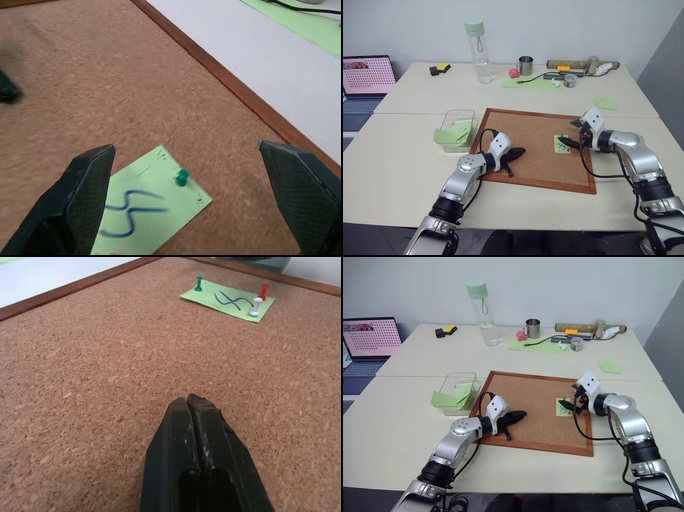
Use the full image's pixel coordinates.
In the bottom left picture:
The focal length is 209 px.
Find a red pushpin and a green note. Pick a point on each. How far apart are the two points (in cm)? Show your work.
Red pushpin: pixel (264, 292), depth ≈ 18.7 cm
Green note: pixel (227, 300), depth ≈ 18.6 cm
Offset across the image ≈ 3.5 cm
Depth offset = 18.7 - 18.6 = 0.1 cm
Total distance = √(offset across the image² + depth offset²) = √(3.5² + 0.1²) = 3.5 cm
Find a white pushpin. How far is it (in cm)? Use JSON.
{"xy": [256, 306], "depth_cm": 16.6}
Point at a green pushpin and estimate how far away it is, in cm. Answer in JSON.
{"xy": [198, 282], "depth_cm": 19.9}
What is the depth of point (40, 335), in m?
0.149
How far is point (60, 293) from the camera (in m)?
0.192
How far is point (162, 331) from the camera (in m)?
0.152
